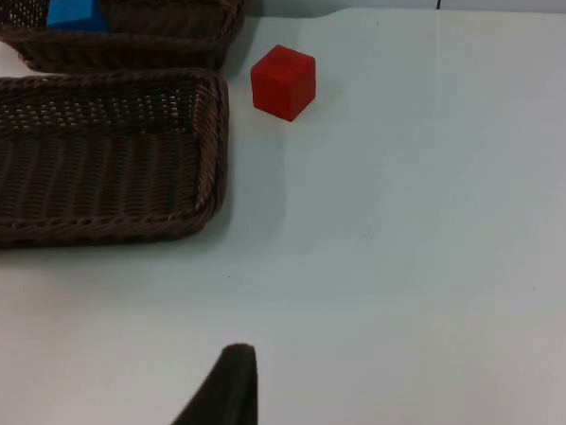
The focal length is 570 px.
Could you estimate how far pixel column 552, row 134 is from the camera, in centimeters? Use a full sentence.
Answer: The z-distance from the camera to pixel column 552, row 134 is 56.5 cm.
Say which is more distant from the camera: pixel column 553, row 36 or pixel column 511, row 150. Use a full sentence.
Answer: In terms of distance to the camera, between pixel column 553, row 36 and pixel column 511, row 150 the larger belongs to pixel column 553, row 36.
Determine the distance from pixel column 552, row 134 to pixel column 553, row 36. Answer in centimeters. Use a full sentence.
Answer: The distance separating pixel column 552, row 134 and pixel column 553, row 36 is roughly 17.6 cm.
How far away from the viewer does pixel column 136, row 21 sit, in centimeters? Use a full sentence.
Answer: From the lens, pixel column 136, row 21 is about 70.9 cm away.
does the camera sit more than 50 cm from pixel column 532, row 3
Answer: yes
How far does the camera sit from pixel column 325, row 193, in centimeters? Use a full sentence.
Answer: From the lens, pixel column 325, row 193 is about 52.7 cm away.
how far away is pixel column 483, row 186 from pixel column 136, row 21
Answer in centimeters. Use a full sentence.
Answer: The actual distance between pixel column 136, row 21 and pixel column 483, row 186 is close to 45.3 cm.
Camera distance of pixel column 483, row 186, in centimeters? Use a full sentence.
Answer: From the lens, pixel column 483, row 186 is about 52.3 cm away.
